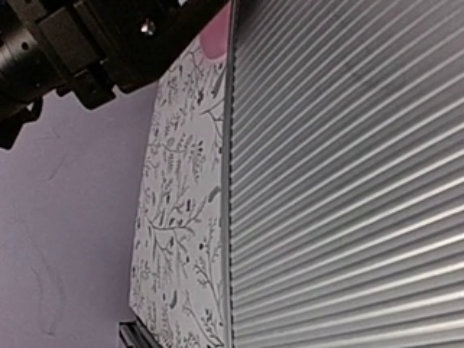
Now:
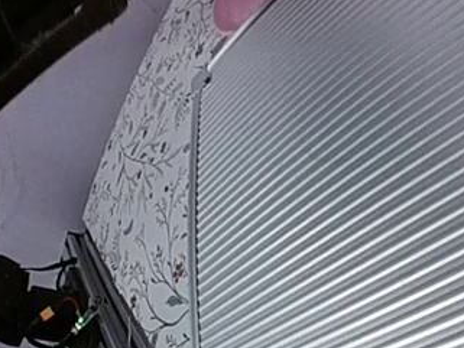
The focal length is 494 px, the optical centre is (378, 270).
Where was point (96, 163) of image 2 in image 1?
[130, 246]
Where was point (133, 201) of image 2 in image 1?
[172, 271]
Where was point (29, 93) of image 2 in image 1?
[45, 192]
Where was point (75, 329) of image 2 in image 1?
out of view
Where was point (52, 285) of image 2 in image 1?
out of view
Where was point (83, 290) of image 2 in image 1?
out of view
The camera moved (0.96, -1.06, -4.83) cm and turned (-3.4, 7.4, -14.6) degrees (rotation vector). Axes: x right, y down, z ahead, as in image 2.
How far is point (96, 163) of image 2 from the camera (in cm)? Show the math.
Match in image 1: (130, 246)
Lens distortion: too large to triangulate
Depth by eye ≈ 65.9 cm
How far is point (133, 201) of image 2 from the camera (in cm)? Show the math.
Match in image 1: (172, 271)
Lens distortion: too large to triangulate
Depth by eye ≈ 46.0 cm
